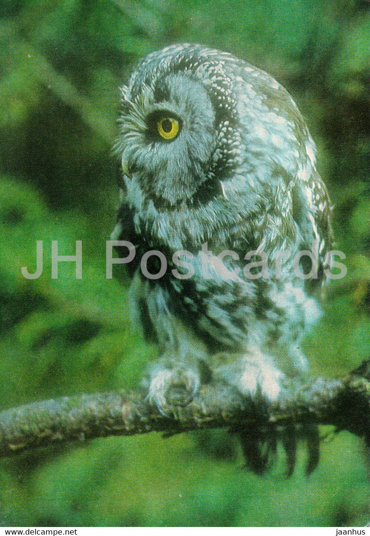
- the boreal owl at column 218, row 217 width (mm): 119
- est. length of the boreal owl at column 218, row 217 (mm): 225
